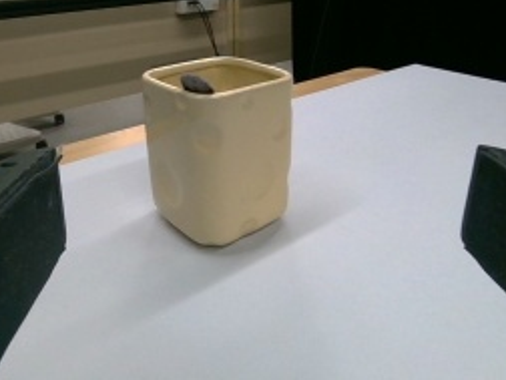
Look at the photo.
[request] How wide is the cup where the fingers would close on it?
[reply] ~94 millimetres
[request] Longest visible extent of the cup?
[reply] ~138 millimetres
